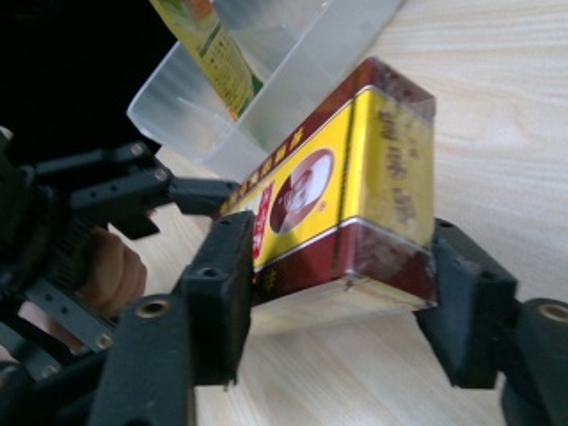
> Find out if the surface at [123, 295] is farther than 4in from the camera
Yes
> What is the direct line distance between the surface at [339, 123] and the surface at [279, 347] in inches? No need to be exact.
The distance is about 6in.
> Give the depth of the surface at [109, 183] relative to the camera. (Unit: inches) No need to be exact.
Roughly 7in.
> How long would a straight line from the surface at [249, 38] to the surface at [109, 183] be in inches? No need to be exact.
Looks like 10in.
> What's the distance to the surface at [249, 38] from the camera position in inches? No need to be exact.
It's about 15in away.
